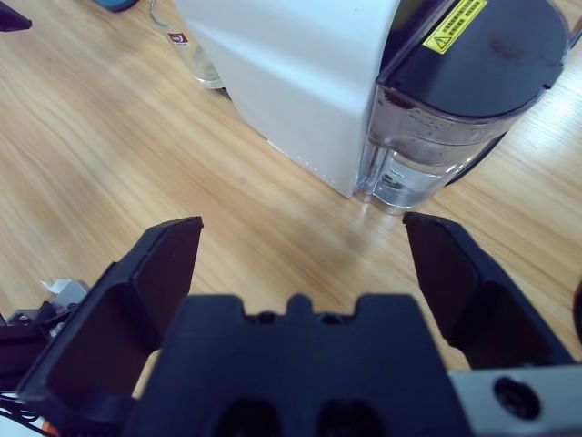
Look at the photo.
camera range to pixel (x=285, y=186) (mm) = 314
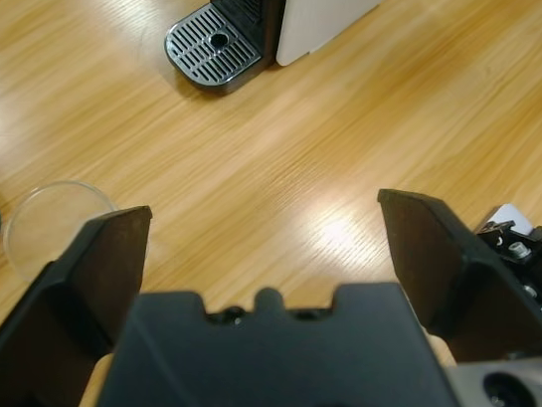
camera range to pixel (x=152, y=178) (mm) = 294
